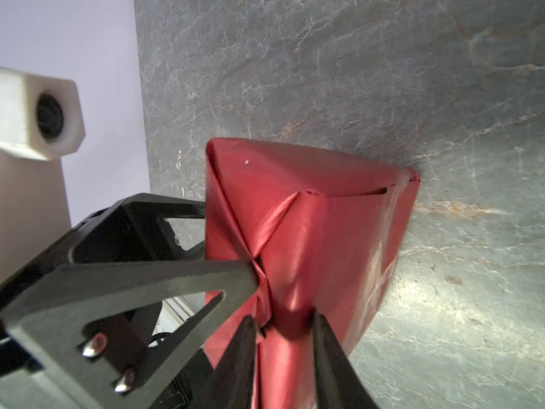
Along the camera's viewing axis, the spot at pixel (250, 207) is 9.3 centimeters out.
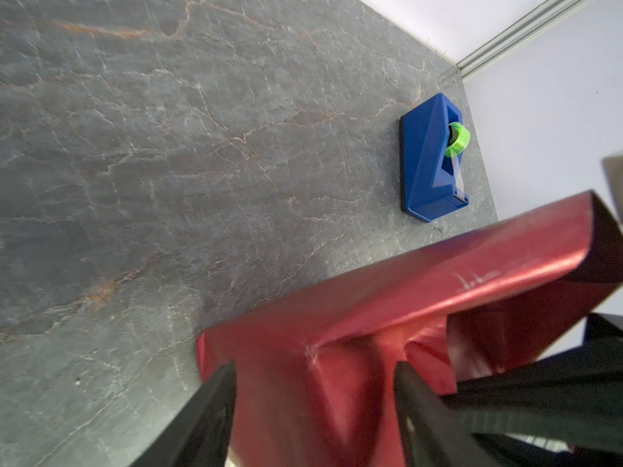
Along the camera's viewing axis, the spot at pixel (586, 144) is 50.7 centimeters out.
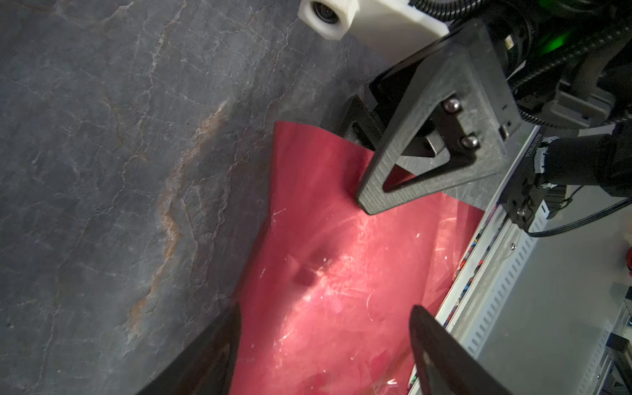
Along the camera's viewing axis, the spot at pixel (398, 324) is 12.9 centimeters out.
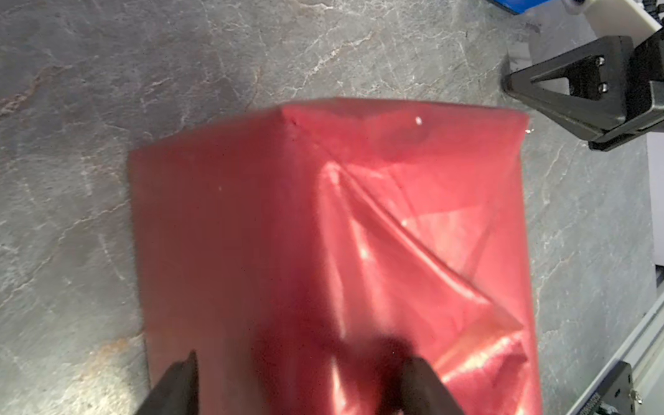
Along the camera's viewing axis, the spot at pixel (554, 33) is 40.8 centimeters out.
